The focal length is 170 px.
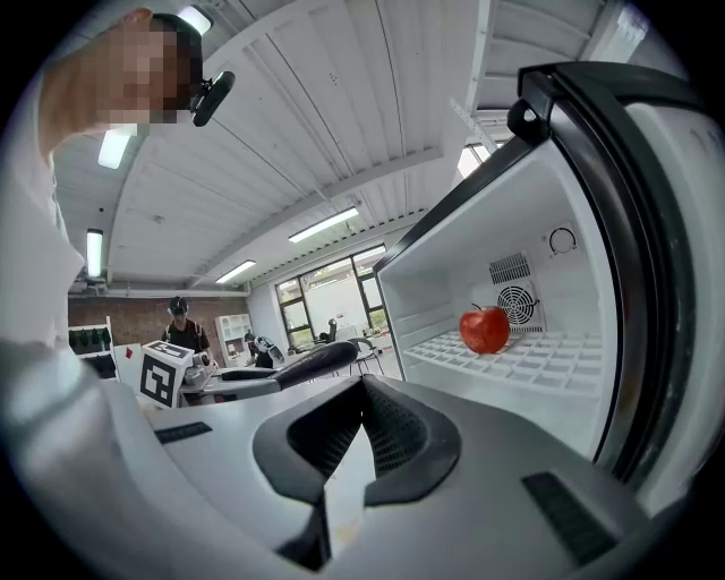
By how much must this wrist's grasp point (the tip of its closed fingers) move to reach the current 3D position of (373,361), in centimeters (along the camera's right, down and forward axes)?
(19.0, 130.0, 294.9)

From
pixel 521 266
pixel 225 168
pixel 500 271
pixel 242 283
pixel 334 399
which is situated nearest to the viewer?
pixel 334 399

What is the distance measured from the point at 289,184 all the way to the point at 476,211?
239.6cm

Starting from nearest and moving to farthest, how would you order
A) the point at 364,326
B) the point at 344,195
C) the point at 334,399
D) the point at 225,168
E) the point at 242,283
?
the point at 334,399 → the point at 225,168 → the point at 344,195 → the point at 364,326 → the point at 242,283

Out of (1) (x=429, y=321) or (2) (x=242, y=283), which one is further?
(2) (x=242, y=283)

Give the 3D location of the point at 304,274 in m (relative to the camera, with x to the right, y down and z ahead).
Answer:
(-1.450, -0.363, 4.054)

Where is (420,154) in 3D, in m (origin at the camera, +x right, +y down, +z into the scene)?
(0.759, -1.788, 1.864)

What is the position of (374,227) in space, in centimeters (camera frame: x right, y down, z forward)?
(24.9, -142.5, 376.9)

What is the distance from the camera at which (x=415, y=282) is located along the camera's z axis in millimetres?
424

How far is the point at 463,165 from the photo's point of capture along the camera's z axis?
3.419 meters

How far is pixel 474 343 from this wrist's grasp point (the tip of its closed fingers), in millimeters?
211

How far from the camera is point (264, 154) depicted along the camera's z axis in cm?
134.4

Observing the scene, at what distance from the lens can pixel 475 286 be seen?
0.377m

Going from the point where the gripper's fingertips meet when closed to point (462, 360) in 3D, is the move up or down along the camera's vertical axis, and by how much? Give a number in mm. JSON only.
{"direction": "down", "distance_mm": 59}

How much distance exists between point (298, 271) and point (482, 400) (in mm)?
4234

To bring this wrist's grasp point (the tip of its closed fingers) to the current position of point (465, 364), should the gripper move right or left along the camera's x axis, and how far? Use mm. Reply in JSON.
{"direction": "right", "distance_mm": 159}

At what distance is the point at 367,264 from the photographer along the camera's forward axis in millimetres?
3795

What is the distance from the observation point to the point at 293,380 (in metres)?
0.215

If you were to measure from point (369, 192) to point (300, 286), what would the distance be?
2673 mm

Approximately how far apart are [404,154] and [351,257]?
237.5cm

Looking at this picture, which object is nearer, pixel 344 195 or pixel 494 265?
pixel 494 265

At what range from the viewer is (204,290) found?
3.078 metres

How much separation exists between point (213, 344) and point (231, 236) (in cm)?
269.8

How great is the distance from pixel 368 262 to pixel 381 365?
2.164 m

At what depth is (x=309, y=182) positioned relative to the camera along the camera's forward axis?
199.6cm

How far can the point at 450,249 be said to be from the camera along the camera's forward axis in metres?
0.286

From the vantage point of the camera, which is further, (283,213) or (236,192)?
(283,213)
